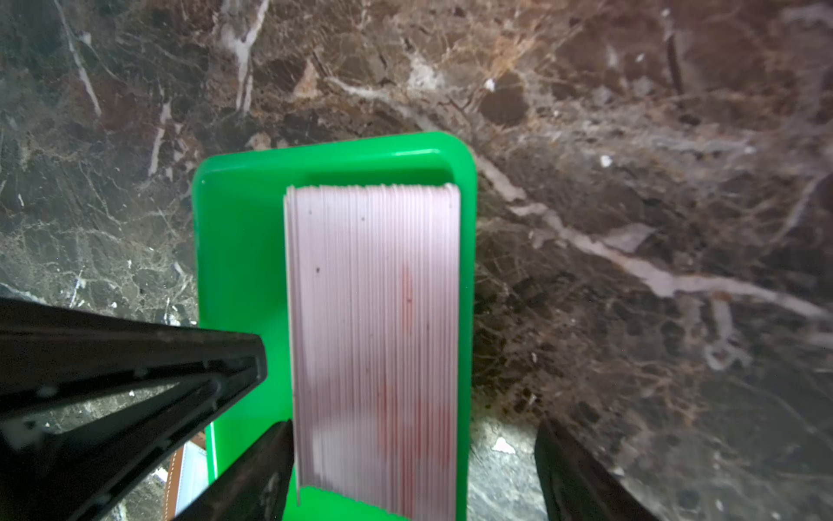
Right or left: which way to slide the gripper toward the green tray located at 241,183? left
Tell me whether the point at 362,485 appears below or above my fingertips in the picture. below
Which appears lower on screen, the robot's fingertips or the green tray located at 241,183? the robot's fingertips
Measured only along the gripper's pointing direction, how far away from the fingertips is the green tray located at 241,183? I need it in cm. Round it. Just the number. 4
